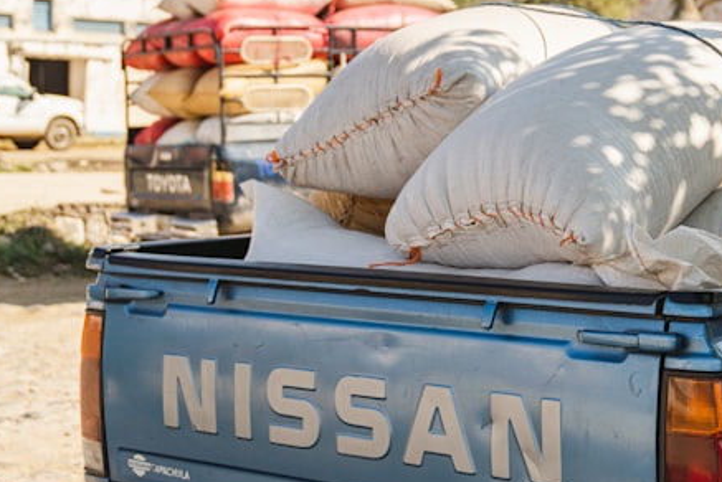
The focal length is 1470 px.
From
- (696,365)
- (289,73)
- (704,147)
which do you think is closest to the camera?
(696,365)

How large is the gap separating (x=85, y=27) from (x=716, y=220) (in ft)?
132

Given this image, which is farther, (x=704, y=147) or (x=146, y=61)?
(x=146, y=61)

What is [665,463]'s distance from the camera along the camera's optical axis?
8.48ft

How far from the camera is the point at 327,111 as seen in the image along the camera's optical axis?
3906 millimetres

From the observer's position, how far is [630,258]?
2.86 metres

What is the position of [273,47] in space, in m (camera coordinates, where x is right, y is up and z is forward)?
(-0.69, 1.56, 12.03)

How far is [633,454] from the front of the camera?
2620mm

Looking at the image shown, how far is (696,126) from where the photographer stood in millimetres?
3109

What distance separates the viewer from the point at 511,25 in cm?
385

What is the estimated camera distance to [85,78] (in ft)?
134

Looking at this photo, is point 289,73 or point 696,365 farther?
point 289,73

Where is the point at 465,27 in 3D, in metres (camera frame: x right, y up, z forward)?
(0.27, 0.56, 3.83)

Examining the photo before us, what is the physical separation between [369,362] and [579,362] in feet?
1.67

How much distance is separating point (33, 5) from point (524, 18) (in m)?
39.3

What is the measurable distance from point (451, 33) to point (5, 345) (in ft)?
21.1

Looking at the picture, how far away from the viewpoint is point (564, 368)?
107 inches

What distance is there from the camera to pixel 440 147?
10.8 feet

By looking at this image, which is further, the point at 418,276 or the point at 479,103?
the point at 479,103

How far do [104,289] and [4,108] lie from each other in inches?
1257

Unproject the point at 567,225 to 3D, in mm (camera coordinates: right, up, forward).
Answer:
(411, 32, 2902)

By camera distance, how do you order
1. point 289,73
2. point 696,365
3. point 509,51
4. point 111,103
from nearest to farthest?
1. point 696,365
2. point 509,51
3. point 289,73
4. point 111,103

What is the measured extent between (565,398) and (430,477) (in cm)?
38
